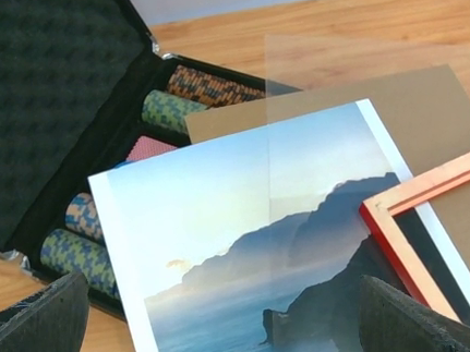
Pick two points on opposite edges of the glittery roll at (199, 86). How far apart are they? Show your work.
Physical size ≈ 8.9 cm
Edges: (170, 77), (245, 101)
Apparent size = √((245 − 170)² + (101 − 77)²) = 79 px
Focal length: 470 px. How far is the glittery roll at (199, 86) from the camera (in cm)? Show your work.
Depth = focal length × physical size / apparent size = 470 × 8.9 / 79 = 52.9 cm
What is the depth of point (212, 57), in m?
0.59
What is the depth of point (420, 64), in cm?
56.0
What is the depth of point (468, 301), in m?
0.41
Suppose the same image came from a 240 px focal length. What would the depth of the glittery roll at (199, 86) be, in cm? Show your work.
Depth = focal length × physical size / apparent size = 240 × 8.9 / 79 = 27.0 cm
